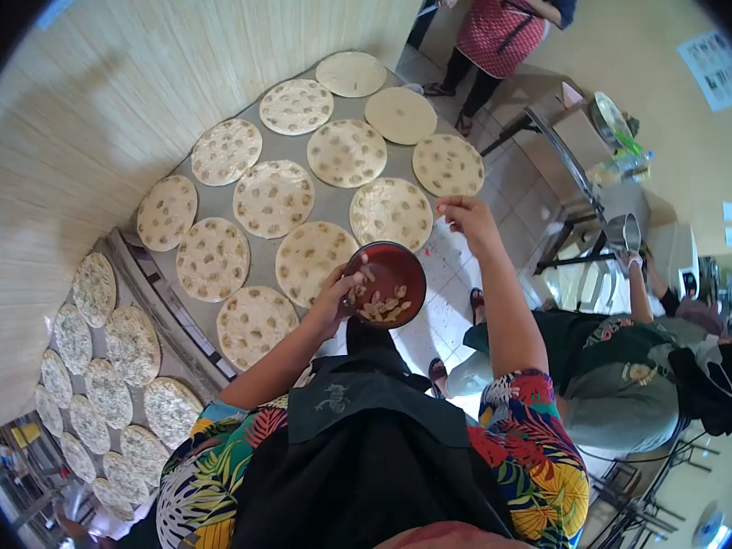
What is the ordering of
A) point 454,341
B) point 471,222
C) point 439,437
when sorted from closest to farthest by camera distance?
point 439,437, point 471,222, point 454,341

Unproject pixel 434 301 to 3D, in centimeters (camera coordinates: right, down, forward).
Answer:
(35.5, 14.0, 141.9)

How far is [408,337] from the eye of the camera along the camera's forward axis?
1.390 metres

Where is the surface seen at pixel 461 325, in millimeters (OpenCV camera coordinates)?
(521, 274, 1453)

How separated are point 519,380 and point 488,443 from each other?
15.4 centimetres

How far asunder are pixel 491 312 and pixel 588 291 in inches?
65.46

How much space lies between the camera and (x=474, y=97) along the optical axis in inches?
54.22

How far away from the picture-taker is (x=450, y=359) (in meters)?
1.433

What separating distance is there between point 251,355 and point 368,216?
0.428 meters

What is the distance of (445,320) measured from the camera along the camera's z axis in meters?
1.436

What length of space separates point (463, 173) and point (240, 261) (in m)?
0.606

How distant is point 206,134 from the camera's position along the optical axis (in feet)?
2.023

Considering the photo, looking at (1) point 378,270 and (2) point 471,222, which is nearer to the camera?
(2) point 471,222

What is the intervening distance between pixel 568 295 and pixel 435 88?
61.44 inches

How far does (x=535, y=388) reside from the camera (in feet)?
0.978

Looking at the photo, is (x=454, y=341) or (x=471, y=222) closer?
(x=471, y=222)

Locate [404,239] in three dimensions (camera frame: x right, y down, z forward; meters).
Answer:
(0.092, -0.083, 0.663)

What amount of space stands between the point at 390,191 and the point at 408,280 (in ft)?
0.896

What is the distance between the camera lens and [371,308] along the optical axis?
49.4 centimetres

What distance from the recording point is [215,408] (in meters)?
0.323

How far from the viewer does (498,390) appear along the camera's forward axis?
0.339m

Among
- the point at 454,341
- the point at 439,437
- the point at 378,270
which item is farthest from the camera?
the point at 454,341
